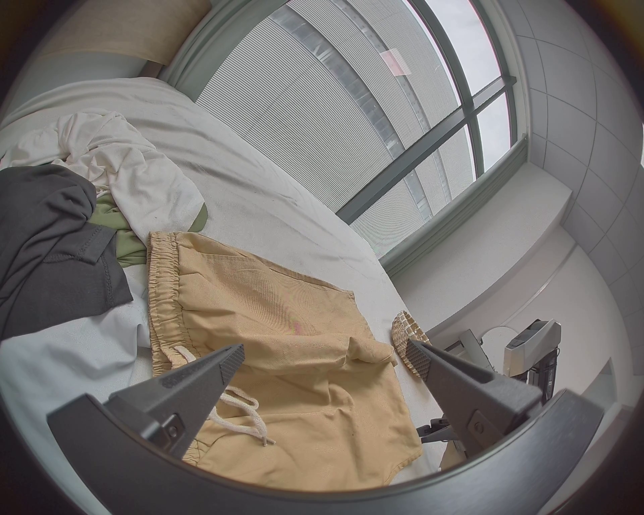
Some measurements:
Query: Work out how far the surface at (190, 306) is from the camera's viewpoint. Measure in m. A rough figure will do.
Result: Around 0.12m.
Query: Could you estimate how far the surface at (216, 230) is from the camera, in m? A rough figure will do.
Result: Around 0.26m.
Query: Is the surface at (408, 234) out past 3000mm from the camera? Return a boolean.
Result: False
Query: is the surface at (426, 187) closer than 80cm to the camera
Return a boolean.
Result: False
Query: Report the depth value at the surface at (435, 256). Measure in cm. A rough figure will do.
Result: Around 182cm.
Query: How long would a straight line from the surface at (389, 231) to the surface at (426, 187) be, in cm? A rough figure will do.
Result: Around 56cm.
